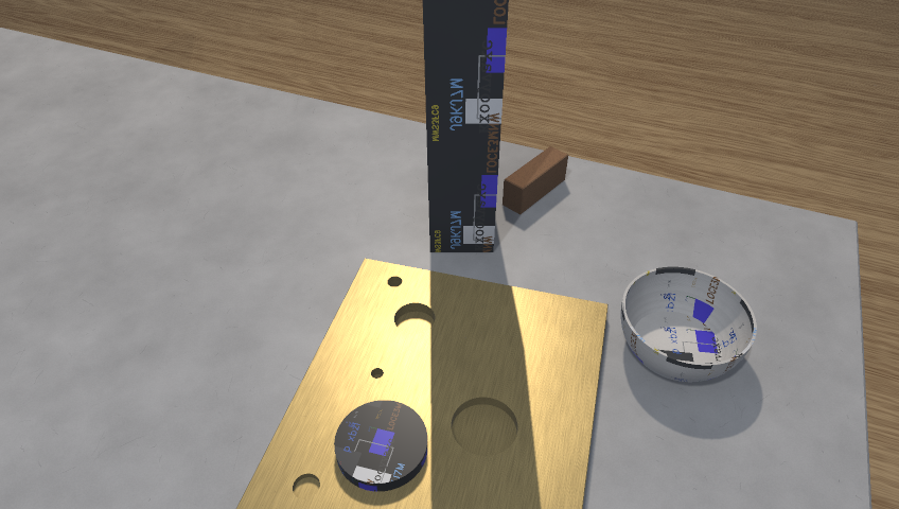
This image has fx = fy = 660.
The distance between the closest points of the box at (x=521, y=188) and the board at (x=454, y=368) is 9.0 centimeters.
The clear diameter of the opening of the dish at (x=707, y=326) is 7.8 centimeters.
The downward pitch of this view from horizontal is 44 deg.
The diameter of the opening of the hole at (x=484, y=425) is 3.9 centimeters.
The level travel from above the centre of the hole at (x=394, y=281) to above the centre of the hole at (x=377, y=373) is 7.9 centimeters.
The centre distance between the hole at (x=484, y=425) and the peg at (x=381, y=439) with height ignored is 6.0 centimeters.
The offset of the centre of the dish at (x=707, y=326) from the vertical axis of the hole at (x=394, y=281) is 19.6 centimeters.
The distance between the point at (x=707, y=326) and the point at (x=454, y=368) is 17.8 centimeters.
